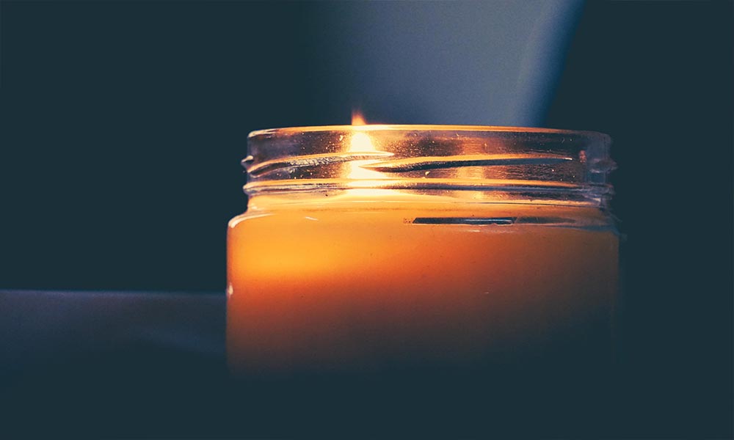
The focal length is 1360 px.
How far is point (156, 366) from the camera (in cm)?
34.1
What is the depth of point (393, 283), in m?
0.251
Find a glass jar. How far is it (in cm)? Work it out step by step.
Pixel: (423, 257)
Edges: (230, 254), (617, 257)
Apparent span = √((617 − 230)² + (257 − 254)²) = 387 px
Actual span ≈ 7.4 cm
Distance = focal length × actual span / apparent span = 1360 × 7.4 / 387 = 26.0 cm
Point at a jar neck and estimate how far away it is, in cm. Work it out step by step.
Pixel: (430, 163)
Edges: (245, 160), (612, 166)
Apparent span = √((612 − 245)² + (166 − 160)²) = 367 px
Actual span ≈ 7.2 cm
Distance = focal length × actual span / apparent span = 1360 × 7.2 / 367 = 26.7 cm
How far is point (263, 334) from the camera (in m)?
0.264
